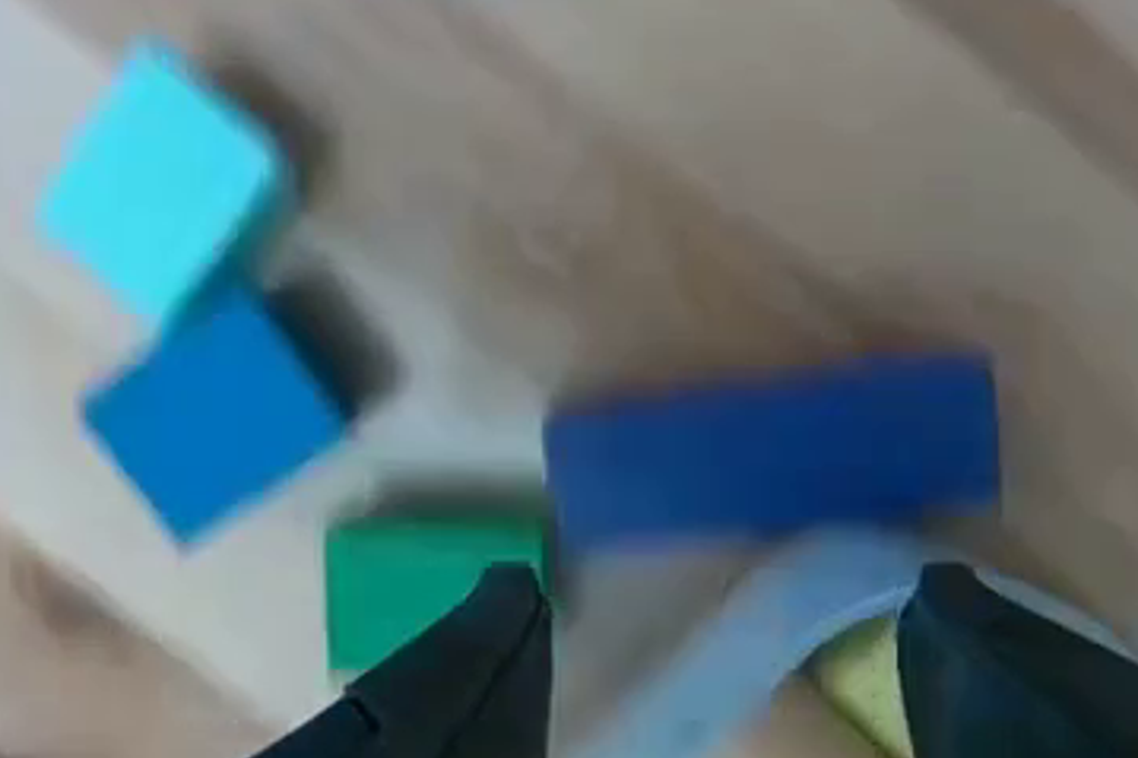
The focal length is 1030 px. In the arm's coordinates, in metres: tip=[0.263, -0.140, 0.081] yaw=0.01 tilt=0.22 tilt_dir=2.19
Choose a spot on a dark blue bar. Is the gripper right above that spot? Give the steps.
Dark blue bar: pixel (775, 451)
Going straight down, the gripper lands at: (737, 490)
Error right in the picture: about 0.006 m
Error up in the picture: about 0.006 m
Picture right, in the arm's axes = (cos(yaw), sin(yaw)) = (cos(0.01), sin(0.01)) = (1.000, 0.010)
Picture up, in the arm's axes = (-sin(yaw), cos(yaw)) = (-0.010, 1.000)
Move = error right * picture right + error up * picture up = 0.006 * (1.000, 0.010) + 0.006 * (-0.010, 1.000) = (0.006, 0.006) m
Goal = tip + move = (0.263, -0.140) + (0.006, 0.006) = (0.269, -0.134) m
Distance to move = sqrt(0.006^2 + 0.006^2) = 0.008 m
Lined up (within 0.02 m)? 0.008 < 0.02, so yes
